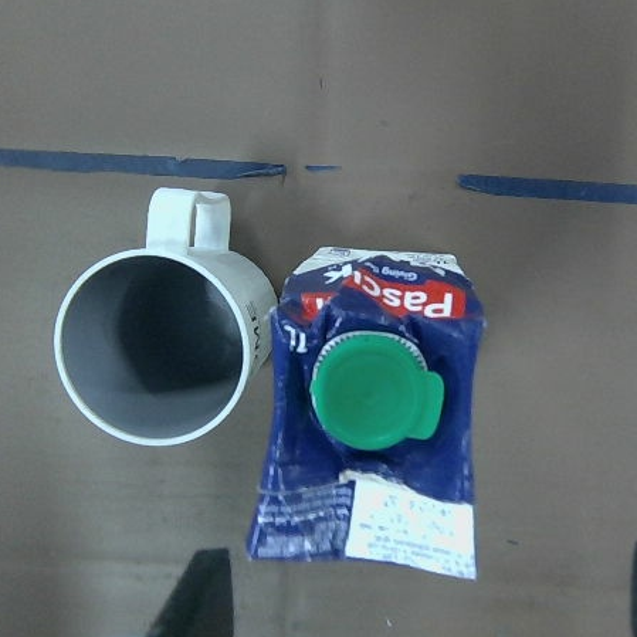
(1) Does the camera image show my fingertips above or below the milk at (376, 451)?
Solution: below
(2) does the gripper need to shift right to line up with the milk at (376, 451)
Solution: nope
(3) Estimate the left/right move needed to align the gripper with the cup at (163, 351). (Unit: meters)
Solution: left by 0.129 meters
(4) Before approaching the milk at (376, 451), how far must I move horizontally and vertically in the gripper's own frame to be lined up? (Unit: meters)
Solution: left by 0.013 meters, then up by 0.021 meters
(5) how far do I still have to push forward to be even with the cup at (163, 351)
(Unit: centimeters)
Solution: 19.8 centimeters
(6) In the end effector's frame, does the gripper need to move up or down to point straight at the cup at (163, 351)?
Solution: up
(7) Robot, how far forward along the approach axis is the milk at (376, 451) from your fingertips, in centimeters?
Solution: 2.6 centimeters
